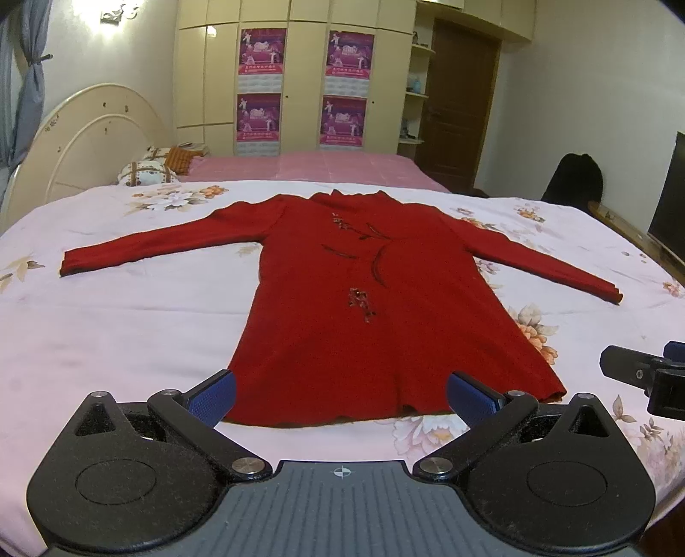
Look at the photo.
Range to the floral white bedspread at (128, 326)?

31.8 cm.

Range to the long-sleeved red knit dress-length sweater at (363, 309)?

39.1 cm.

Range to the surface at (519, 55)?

228.1 cm.

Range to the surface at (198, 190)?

69.6 cm.

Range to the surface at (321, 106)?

247.5 cm.

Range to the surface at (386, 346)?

34.2 cm.

